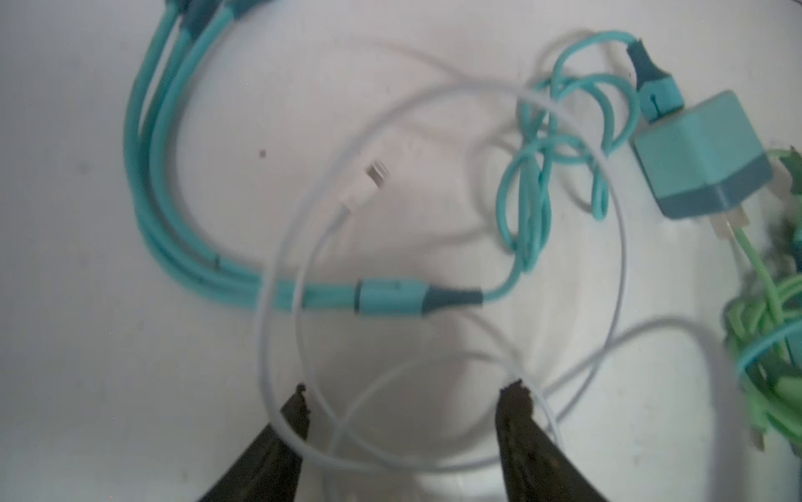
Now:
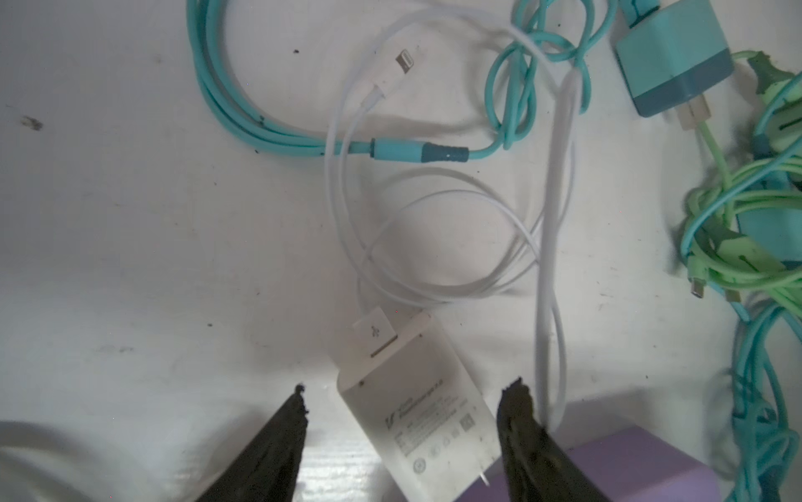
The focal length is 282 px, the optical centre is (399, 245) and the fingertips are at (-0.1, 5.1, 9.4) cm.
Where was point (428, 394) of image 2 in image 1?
out of view
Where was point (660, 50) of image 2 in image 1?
[690, 155]
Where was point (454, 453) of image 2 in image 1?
out of view
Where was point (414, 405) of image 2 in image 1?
out of view
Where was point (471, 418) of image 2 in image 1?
out of view
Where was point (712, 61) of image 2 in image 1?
[749, 169]
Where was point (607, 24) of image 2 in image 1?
[630, 128]
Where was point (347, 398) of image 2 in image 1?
out of view
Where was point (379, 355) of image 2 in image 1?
out of view
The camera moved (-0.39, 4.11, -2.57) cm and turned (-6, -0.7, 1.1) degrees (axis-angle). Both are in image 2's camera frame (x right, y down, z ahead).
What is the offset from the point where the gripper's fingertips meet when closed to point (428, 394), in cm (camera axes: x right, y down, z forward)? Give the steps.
Match in image 1: out of view, so can't triangulate
Estimated depth ≈ 11.2 cm
Right of the camera ≈ 1.1 cm
Down from the camera ≈ 5.5 cm
Offset = (right, down, depth) - fingertips = (1.1, 5.5, 11.2) - (-0.1, 5.1, 9.4) = (1.2, 0.4, 1.8) cm
Would the fingertips close on that exact spot? maybe
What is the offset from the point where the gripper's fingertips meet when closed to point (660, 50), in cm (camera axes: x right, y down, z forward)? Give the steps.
Match in image 1: (690, 155)
Lens distortion: small, but non-square pixels can throw off triangulation
Estimated depth ≈ 14.6 cm
Right of the camera ≈ 13.6 cm
Down from the camera ≈ -9.4 cm
Offset = (right, down, depth) - fingertips = (13.6, -9.4, 14.6) - (-0.1, 5.1, 9.4) = (13.7, -14.5, 5.2) cm
Would the fingertips close on that exact spot? no
